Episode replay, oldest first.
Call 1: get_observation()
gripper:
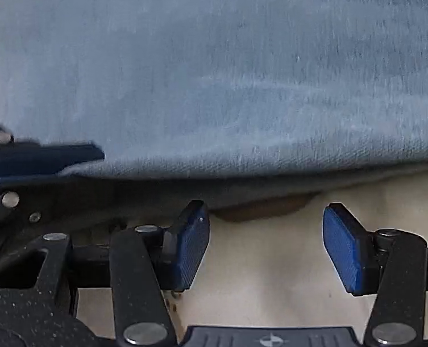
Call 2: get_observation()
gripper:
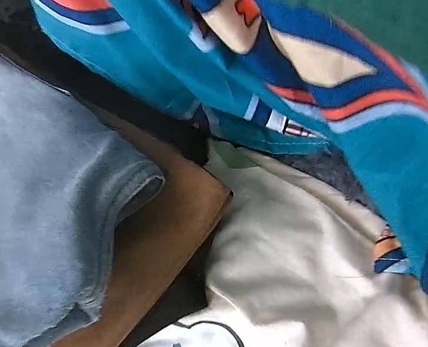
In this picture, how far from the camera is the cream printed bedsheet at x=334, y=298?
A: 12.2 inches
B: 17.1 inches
A: 12.2 inches

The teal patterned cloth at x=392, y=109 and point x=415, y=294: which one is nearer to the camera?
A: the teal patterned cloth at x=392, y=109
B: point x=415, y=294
A: the teal patterned cloth at x=392, y=109

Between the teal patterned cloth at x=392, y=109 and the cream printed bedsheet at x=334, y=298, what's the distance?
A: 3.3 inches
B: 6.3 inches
B: 6.3 inches

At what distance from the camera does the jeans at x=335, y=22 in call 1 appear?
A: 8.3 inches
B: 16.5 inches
A: 8.3 inches

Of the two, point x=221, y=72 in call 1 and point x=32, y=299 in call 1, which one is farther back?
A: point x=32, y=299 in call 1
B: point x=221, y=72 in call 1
B: point x=221, y=72 in call 1

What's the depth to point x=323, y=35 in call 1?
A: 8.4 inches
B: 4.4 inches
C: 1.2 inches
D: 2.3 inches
A: 8.4 inches

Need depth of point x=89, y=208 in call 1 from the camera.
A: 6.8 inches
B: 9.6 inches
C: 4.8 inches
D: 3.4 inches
A: 6.8 inches

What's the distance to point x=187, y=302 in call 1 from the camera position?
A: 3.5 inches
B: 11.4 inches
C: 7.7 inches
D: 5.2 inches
C: 7.7 inches

